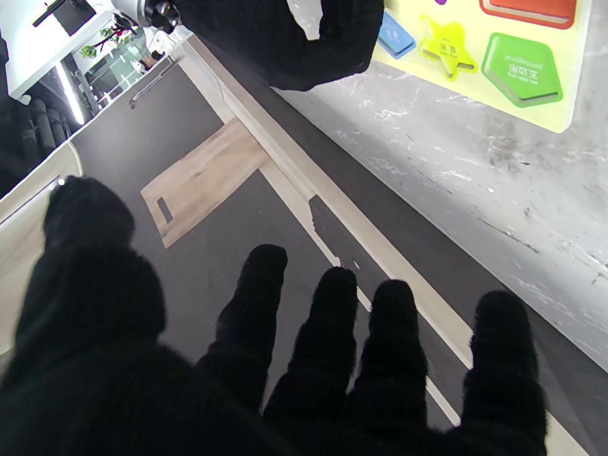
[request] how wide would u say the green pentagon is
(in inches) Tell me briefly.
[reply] It measures about 1.8 inches.
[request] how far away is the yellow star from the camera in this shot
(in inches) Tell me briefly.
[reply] It's roughly 9.0 inches from the lens.
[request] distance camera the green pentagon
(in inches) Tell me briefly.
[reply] The green pentagon sits about 7.5 inches away.
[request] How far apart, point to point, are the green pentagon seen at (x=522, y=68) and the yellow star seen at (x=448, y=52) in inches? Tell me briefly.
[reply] Close to 2.1 inches.
